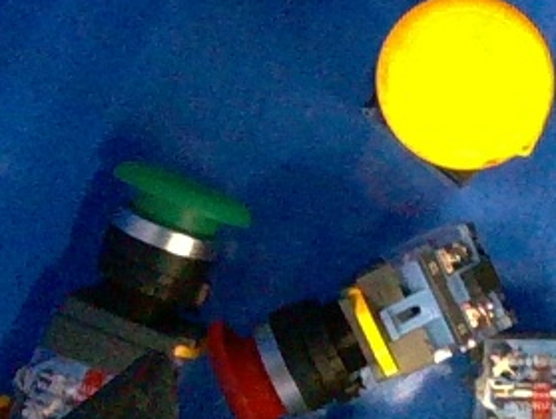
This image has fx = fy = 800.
depth from camera for the point at 501,348
[a] 28 cm
[b] 20 cm
=> [b] 20 cm
Say whether the yellow cap at 467,80 sits closer to the lens than the red button at 244,386 does.
[a] Yes
[b] No
=> [a] Yes
Give the depth of the point at 272,304 relative to the camera.
[a] 23 cm
[b] 33 cm
=> [a] 23 cm
